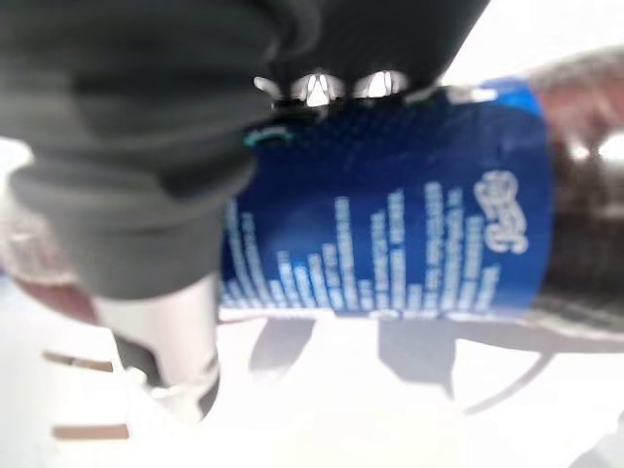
Operator: Need depth of pixel (371, 140) from the camera.
Robot: Pixel (371, 140) lies at roughly 6.9 cm from the camera.
Operator: Need depth of pixel (618, 323) from the camera.
Robot: Pixel (618, 323) lies at roughly 6.5 cm from the camera.
Operator: Need depth of pixel (504, 108) from the camera.
Robot: Pixel (504, 108) lies at roughly 6.3 cm from the camera.
Operator: Need depth of pixel (18, 214) from the camera.
Robot: Pixel (18, 214) lies at roughly 7.9 cm from the camera.
Operator: Need depth of pixel (41, 238) from the camera.
Robot: Pixel (41, 238) lies at roughly 7.9 cm from the camera.
Operator: Need depth of pixel (348, 294) from the camera.
Robot: Pixel (348, 294) lies at roughly 7.7 cm from the camera.
Operator: Measure pixel (504, 108) to pixel (450, 166), straight line.
Robot: From pixel (504, 108) to pixel (450, 166) it is 1.6 cm.
Operator: Tell me the distance from the viewpoint to pixel (450, 166).
Robot: Pixel (450, 166) sits 6.4 cm from the camera.
